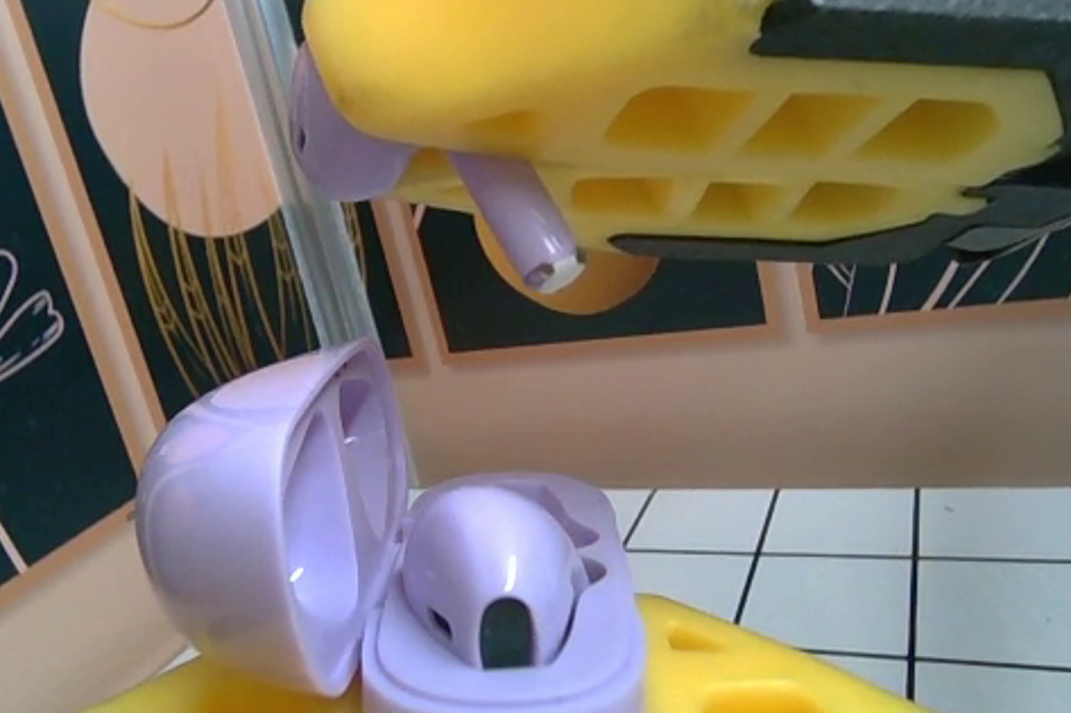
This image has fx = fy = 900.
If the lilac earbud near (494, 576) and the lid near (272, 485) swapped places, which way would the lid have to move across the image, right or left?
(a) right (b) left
a
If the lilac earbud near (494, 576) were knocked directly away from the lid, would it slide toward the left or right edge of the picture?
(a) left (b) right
b
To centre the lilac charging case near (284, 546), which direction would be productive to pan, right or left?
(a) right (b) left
b
